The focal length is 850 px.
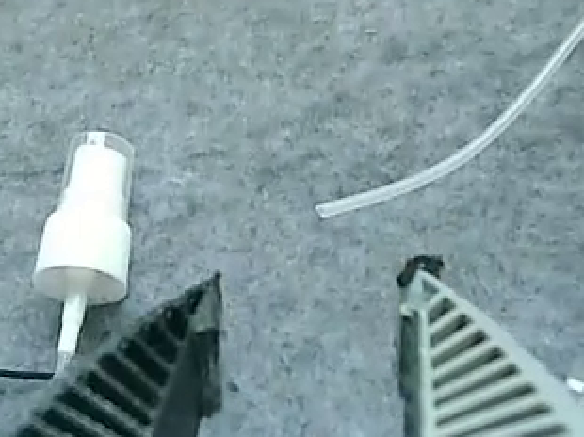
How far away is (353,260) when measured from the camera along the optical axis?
20.6cm

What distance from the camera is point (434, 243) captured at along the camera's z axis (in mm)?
203

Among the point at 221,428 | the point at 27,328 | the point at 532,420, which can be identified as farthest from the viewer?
the point at 27,328

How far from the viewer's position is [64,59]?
0.846ft

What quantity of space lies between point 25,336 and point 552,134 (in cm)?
14.1

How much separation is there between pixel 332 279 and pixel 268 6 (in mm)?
90

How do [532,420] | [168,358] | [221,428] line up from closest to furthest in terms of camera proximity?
[532,420]
[168,358]
[221,428]

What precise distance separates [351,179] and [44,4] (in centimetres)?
12.6

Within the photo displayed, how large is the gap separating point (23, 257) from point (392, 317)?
0.102 metres

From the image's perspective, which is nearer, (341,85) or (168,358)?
(168,358)

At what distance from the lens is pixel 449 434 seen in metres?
0.099

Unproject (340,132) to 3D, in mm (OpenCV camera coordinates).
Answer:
(13, -22, 222)

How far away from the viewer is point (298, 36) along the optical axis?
9.43 inches

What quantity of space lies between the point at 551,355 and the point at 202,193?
9.4cm

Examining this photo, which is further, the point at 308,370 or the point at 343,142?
the point at 343,142

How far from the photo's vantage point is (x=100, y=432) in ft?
0.338

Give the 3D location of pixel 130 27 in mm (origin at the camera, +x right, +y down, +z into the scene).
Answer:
(-50, -59, 257)

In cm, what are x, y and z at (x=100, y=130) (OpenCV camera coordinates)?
(-5.5, -2.5, 24.2)

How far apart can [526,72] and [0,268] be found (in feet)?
0.486

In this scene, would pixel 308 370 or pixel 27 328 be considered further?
pixel 27 328

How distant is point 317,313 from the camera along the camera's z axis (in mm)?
202

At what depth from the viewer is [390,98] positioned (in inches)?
8.79

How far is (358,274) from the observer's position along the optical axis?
20.4 centimetres
